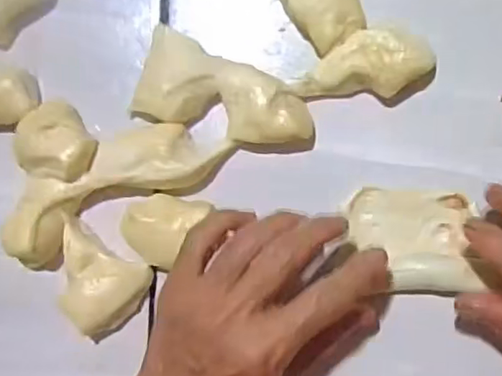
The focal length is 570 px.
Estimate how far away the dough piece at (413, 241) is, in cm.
33.8
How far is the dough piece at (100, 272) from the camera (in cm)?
33.4
